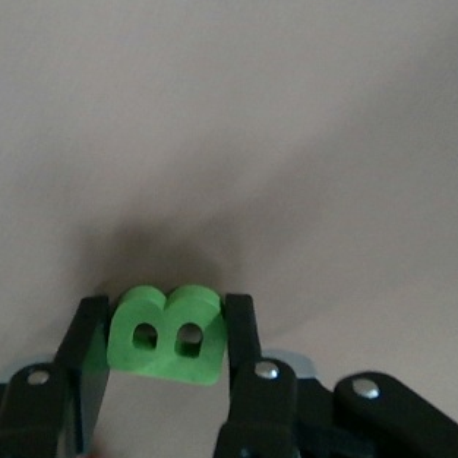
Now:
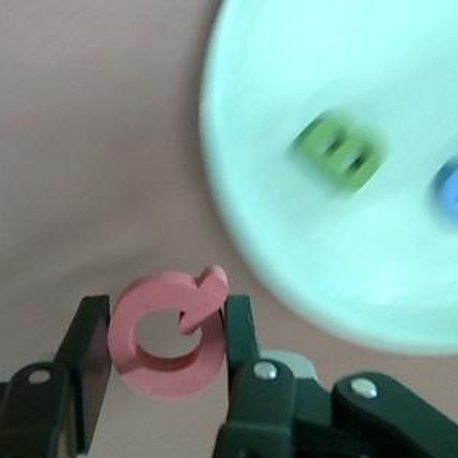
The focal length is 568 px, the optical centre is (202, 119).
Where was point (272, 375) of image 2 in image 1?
on the gripper
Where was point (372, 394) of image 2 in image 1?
on the gripper
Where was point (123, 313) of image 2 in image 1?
moved
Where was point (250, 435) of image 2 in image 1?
on the gripper
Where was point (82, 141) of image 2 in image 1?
out of view
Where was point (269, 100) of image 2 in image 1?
out of view
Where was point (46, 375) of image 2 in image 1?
on the gripper
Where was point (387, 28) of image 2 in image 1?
out of view
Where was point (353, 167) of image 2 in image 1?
out of view
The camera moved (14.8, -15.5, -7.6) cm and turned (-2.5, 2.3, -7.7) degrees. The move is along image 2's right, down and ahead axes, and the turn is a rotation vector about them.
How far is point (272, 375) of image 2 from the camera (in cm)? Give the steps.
Match in image 1: it moves with the camera, so can't triangulate
Estimated depth: about 11.4 cm
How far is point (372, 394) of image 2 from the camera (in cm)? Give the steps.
Match in image 1: it moves with the camera, so can't triangulate
Estimated depth: about 10.5 cm
